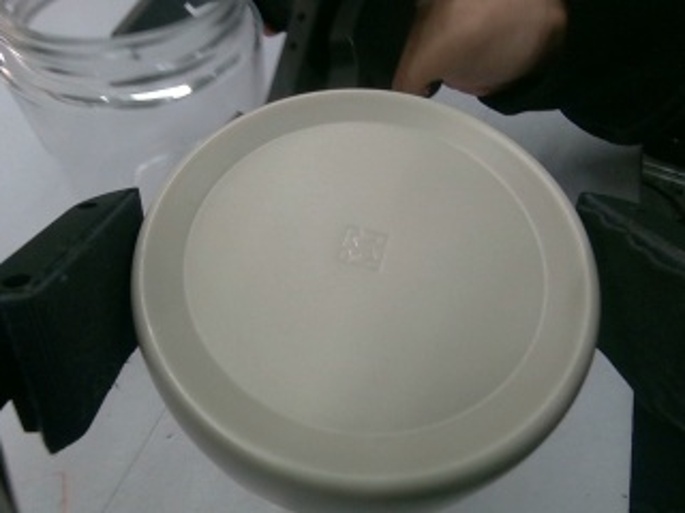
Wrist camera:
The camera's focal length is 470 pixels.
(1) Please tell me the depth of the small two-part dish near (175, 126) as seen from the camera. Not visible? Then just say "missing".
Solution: missing
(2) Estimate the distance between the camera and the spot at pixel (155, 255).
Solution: I'd estimate 8.0 centimetres.
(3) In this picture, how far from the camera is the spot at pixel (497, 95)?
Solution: Estimated at 22.5 centimetres.
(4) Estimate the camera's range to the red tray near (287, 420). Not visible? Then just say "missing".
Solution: missing
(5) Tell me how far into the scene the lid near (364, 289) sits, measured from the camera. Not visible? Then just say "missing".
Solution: Its depth is about 7.9 centimetres.
